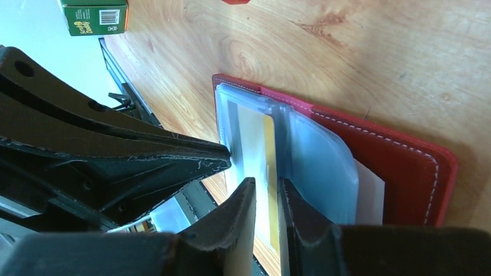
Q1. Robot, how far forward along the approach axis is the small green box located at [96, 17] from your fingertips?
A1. approx. 25.7 centimetres

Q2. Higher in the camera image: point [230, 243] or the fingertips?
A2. the fingertips

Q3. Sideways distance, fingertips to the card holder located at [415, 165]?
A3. 5.5 centimetres right

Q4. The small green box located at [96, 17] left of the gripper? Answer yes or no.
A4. yes

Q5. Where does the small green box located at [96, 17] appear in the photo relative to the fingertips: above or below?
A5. above

